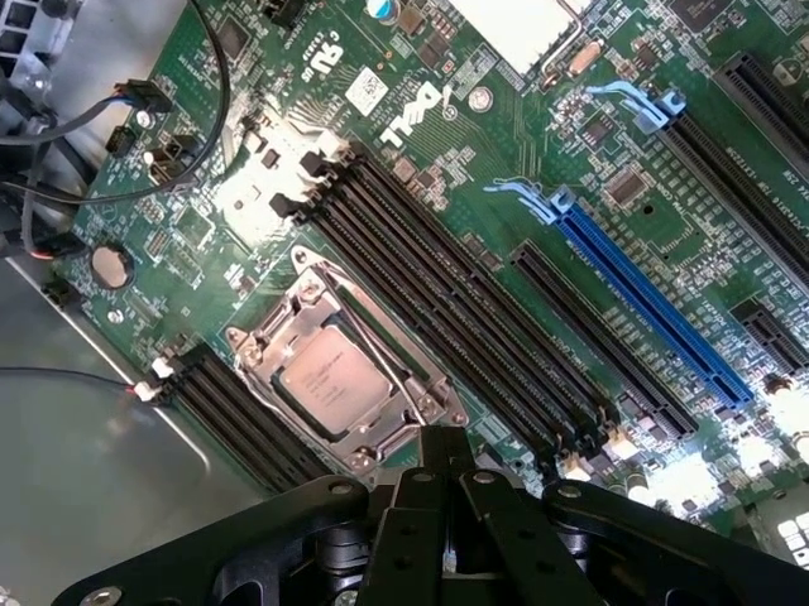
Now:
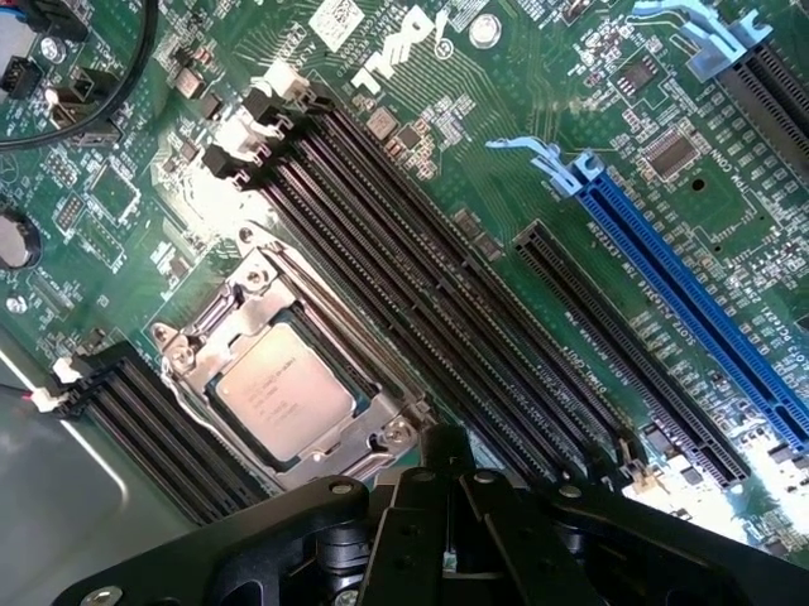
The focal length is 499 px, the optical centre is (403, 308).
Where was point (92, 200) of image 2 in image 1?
[176, 232]
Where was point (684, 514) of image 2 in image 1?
[653, 464]
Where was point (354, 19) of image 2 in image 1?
[380, 92]
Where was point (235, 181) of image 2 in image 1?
[294, 218]
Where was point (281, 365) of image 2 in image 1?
[331, 358]
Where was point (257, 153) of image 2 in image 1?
[310, 197]
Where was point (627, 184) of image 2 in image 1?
[595, 211]
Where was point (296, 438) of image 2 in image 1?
[345, 415]
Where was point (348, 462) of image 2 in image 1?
[386, 433]
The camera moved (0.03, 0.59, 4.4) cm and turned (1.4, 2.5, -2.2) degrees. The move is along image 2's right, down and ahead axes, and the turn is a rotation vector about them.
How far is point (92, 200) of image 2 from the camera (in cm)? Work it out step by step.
In image 1: (176, 232)
Lens distortion: small
With the camera's turn undone = (176, 232) rotated by (-1.4, -2.5, 2.2) degrees = (153, 234)
Disparity in x = 153 - 92 = 61 px
Pixels from centre = 153 - 403 = -250 px
Depth = (focal length * move right - pixels from centre * move ahead) / disparity = (499 * 0.03 - (-250) * 4.4) / 61 = (14.97 - (-1100)) / 61 = 1114.97 / 61 = 18.3 cm
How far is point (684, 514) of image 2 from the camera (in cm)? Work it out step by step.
In image 1: (653, 464)
Lens distortion: small
With the camera's turn undone = (653, 464) rotated by (-1.4, -2.5, 2.2) degrees = (622, 483)
Disparity in x = 622 - 684 = -62 px
Pixels from centre = 622 - 403 = 219 px
Depth = (focal length * move right - pixels from centre * move ahead) / disparity = (499 * 0.03 - 219 * 4.4) / (-62) = (14.97 - 963.6) / (-62) = -948.63 / (-62) = 15.3 cm
